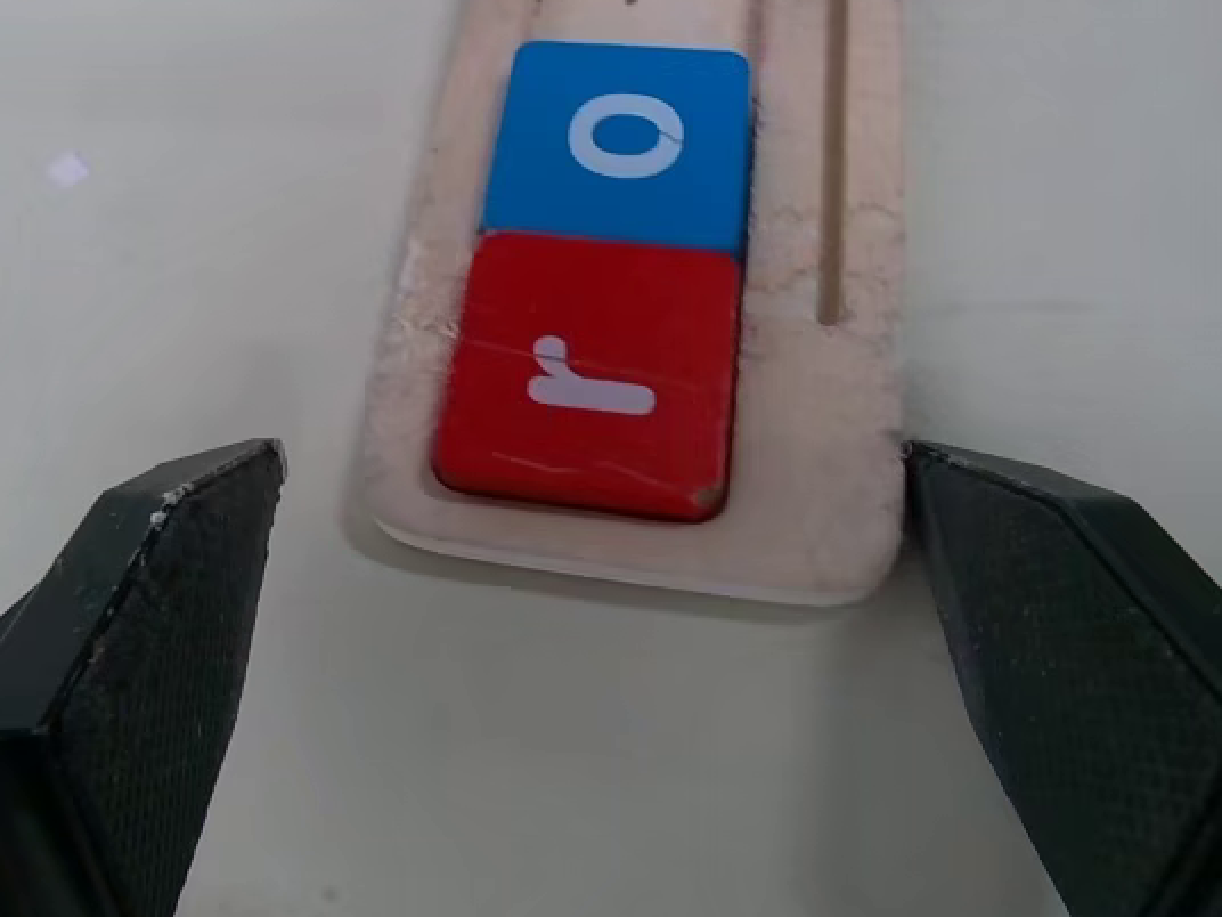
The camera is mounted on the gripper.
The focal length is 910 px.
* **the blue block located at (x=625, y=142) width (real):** 3 centimeters
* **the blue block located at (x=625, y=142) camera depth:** 11 centimeters
